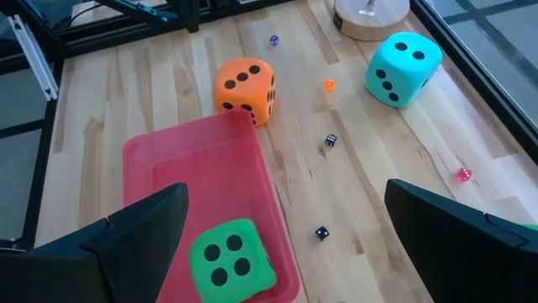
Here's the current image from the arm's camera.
> If the robot grabbed at the view's centre and missed the teal die at pixel [408, 57], which way should the next attempt move, left or right?
Right.
> To shrink the gap between the orange die at pixel [245, 85] and the teal die at pixel [408, 57], which way in the picture should the orange die at pixel [245, 85] be slid, right or left?
Right.
> If y increases upward from the bottom of the image, is the y of the orange die at pixel [245, 85] minus the y of the green die at pixel [232, 270] positive or negative?
Positive.
